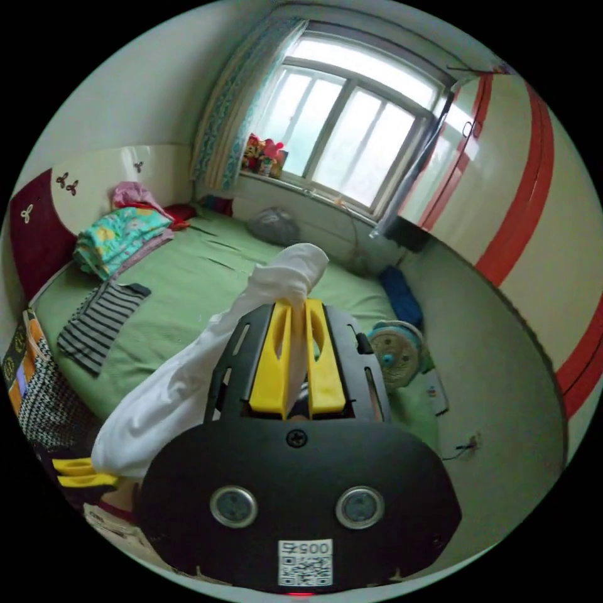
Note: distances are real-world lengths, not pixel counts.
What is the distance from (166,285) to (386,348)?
101.3 cm

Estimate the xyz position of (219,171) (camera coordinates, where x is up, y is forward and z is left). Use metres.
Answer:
(1.123, 1.132, 0.709)

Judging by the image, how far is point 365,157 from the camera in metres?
1.272

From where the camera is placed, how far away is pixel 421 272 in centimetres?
127.2

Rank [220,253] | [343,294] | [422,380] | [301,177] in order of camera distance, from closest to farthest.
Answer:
[422,380]
[220,253]
[343,294]
[301,177]

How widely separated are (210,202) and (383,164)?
1.715 metres

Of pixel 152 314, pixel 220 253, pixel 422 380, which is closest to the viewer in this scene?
pixel 152 314

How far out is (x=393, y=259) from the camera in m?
1.560

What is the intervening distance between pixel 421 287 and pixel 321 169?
1401 mm

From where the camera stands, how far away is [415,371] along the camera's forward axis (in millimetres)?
587

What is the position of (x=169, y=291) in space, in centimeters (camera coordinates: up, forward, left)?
(6.6, 66.2, 61.0)

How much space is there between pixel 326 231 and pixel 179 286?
123.7 centimetres

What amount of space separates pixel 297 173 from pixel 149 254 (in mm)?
1417

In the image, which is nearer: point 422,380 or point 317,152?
point 422,380

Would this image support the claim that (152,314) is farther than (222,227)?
No

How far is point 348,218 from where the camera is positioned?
1.395m

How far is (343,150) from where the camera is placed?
1.258 metres

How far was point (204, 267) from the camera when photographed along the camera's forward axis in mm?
869

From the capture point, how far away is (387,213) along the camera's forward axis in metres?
1.151

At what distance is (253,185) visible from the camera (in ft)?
4.233

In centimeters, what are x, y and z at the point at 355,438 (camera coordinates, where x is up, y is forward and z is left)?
(-4.2, 4.5, -1.6)

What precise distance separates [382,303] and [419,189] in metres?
0.860

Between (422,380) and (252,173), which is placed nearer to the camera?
(422,380)
